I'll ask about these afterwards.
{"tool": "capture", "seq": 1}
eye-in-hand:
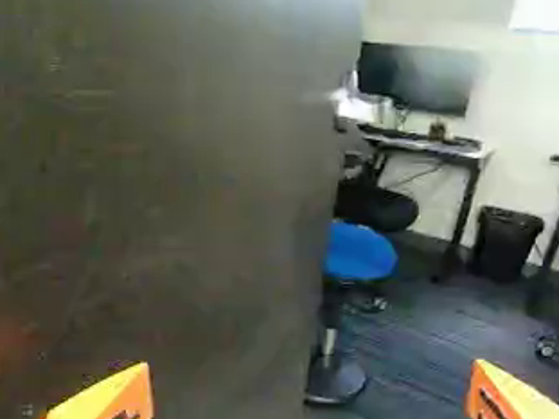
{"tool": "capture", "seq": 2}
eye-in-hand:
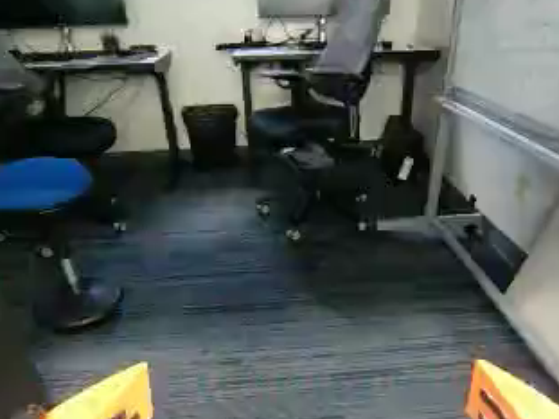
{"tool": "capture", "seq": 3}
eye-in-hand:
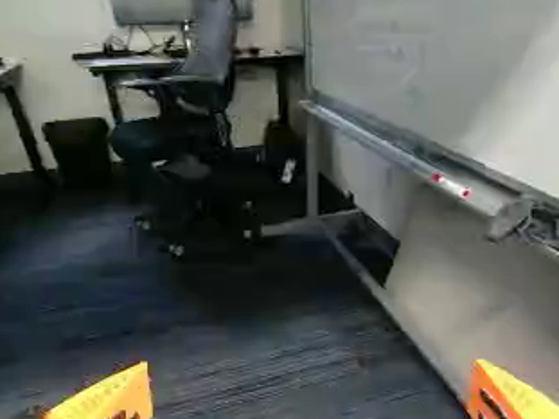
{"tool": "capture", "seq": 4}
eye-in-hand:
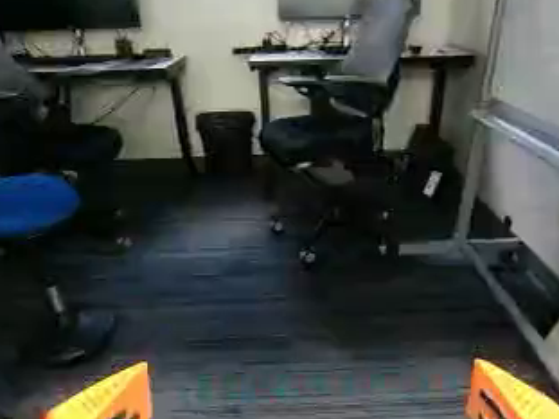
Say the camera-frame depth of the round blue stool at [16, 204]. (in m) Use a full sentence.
The round blue stool at [16, 204] appears at a camera distance of 1.26m.

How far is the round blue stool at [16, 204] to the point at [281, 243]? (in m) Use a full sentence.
The estimated distance from the point at [281, 243] to the round blue stool at [16, 204] is 1.16m.

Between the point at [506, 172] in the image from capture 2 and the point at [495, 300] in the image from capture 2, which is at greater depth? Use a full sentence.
When the point at [506, 172] in the image from capture 2 and the point at [495, 300] in the image from capture 2 are compared by camera distance, the farther is the point at [506, 172] in the image from capture 2.

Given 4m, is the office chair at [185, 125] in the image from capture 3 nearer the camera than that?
Yes

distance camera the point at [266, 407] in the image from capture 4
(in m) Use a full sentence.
In camera coordinates, the point at [266, 407] in the image from capture 4 has a depth of 1.21m.

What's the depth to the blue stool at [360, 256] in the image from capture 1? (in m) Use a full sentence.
The photo places the blue stool at [360, 256] in the image from capture 1 at a depth of 1.26m.

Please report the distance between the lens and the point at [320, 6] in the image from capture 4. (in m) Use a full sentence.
The camera is separated from the point at [320, 6] in the image from capture 4 by 2.71m.

